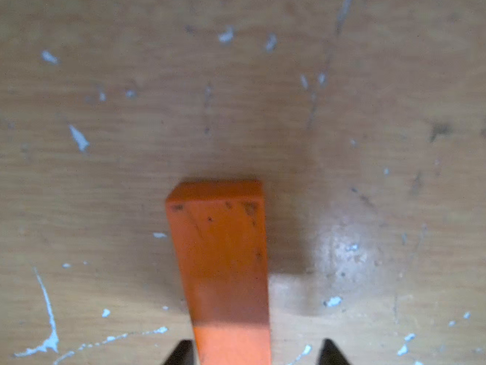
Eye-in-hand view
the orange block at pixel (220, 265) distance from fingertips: 41 millimeters
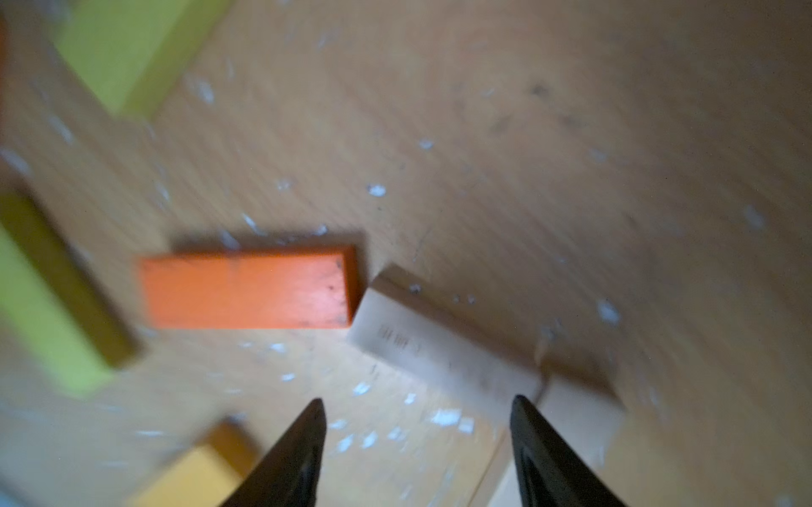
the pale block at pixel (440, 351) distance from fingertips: 23 millimeters
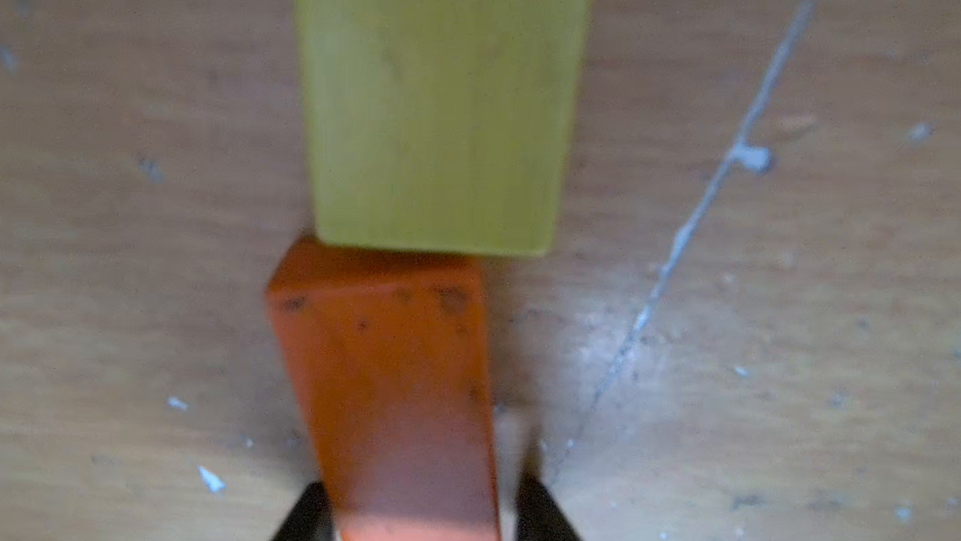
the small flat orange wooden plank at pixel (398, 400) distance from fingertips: 42 millimeters
